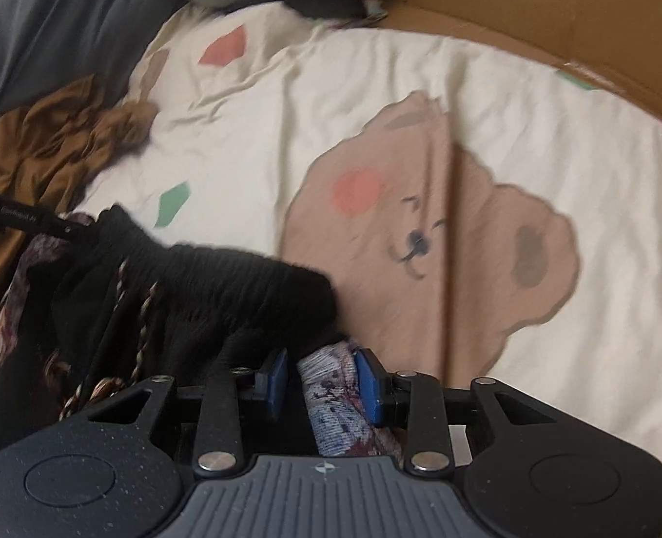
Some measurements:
### Pixel <275, 343> or pixel <381, 414>, farther from camera?
A. pixel <275, 343>
B. pixel <381, 414>
A. pixel <275, 343>

### So how far away from us is pixel <244, 76> in this picture?
A. 155.1 centimeters
B. 38.5 centimeters
C. 311.5 centimeters
D. 77.2 centimeters
B. 38.5 centimeters

### Is pixel <473, 132> at a shallower depth than pixel <430, 290>?
A. No
B. Yes
A. No

### Straight-line distance, pixel <275, 343> to pixel <473, 132>?
A. 34.0 centimeters
B. 19.3 centimeters
B. 19.3 centimeters

### Work out how far pixel <631, 339> is from the camera's viewpoint.
A. 12.9 centimeters
B. 24.1 centimeters
A. 12.9 centimeters

### For the log: distance between pixel <631, 339> and pixel <244, 76>?
A. 137.9 centimeters
B. 78.3 centimeters
C. 25.3 centimeters
D. 44.5 centimeters
D. 44.5 centimeters

### Tell me the distance from the camera to pixel <44, 104>.
A. 78.0 centimeters
B. 43.5 centimeters
C. 251.1 centimeters
D. 140.0 centimeters
B. 43.5 centimeters

